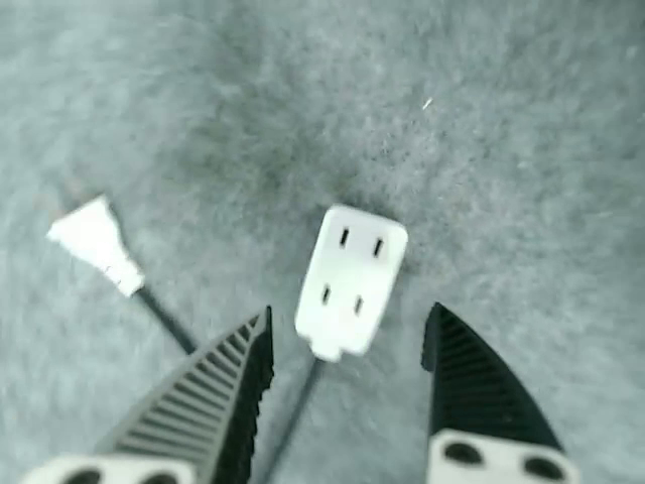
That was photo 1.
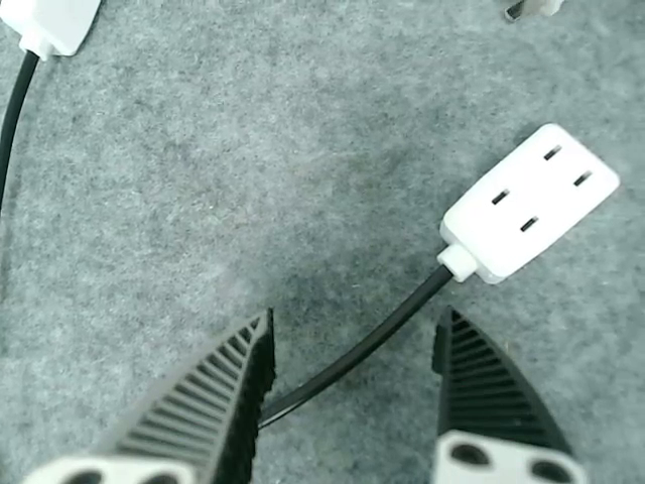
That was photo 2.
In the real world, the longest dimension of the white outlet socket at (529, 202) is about 4.9 cm.
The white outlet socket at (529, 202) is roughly 3.0 cm across.
